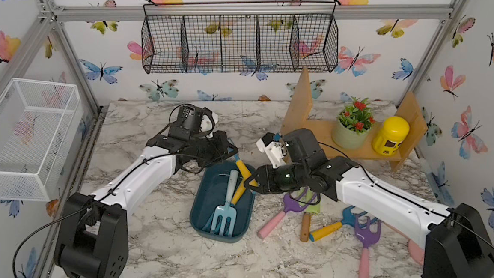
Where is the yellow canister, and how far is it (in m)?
(394, 130), 0.921 m
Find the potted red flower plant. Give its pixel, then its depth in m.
(358, 109), 0.901 m
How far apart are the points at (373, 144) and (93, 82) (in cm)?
99.0
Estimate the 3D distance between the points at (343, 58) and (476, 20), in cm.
37.2
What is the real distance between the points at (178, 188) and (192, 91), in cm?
40.2
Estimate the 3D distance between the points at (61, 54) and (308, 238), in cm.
94.6
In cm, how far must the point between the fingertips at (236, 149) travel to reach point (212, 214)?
21.1
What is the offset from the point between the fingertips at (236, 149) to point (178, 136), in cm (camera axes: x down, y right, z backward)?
-3.4, -12.9, 17.2
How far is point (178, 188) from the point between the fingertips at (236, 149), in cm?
25.7
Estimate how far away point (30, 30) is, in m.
0.886
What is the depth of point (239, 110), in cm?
122.1
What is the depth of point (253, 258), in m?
0.874
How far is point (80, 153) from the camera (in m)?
1.160
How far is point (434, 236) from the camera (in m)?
0.449
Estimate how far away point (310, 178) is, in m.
0.650
